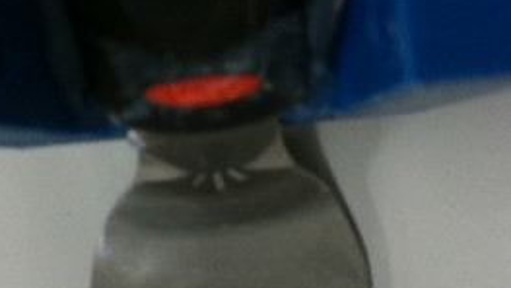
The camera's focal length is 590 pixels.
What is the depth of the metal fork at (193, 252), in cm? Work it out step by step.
True size ≈ 3.8 cm
Endpoints: (98, 252), (362, 252)
Size in the image = 362 − 98 = 264 px
Distance from the camera = focal length × true size / size in the image = 590 × 3.8 / 264 = 8.5 cm
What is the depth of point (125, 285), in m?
0.086
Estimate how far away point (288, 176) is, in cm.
8.0
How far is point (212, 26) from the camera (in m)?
0.045
